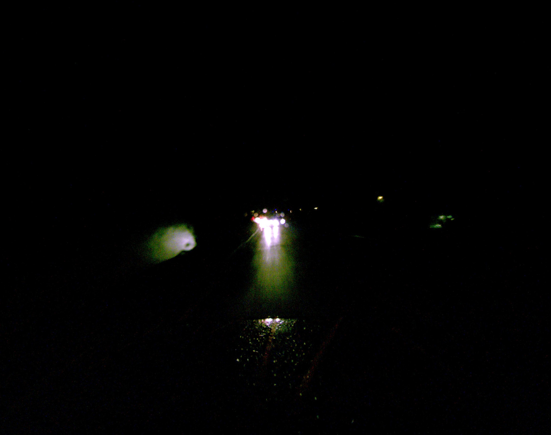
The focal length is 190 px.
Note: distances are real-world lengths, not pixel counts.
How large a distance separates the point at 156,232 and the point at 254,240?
8318 mm

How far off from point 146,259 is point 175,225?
2.50 m

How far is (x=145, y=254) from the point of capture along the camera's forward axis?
18.3ft

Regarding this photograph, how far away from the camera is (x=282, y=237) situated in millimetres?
15041

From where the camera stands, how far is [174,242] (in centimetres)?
767

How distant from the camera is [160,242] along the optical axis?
653 centimetres

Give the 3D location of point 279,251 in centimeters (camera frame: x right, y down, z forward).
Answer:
(16, 156, 943)

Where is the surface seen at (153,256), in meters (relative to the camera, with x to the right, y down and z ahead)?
(-3.79, 1.15, 5.97)

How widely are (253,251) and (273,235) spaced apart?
323 inches

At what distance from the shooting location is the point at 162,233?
6.78 meters

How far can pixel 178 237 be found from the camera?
8.12 meters

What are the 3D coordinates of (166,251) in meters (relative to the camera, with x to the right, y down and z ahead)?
(-3.88, 1.11, 6.81)

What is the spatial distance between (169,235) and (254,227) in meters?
22.3

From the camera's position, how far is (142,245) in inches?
216

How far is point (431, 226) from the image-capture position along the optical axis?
60961mm

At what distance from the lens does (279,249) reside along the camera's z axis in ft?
32.9
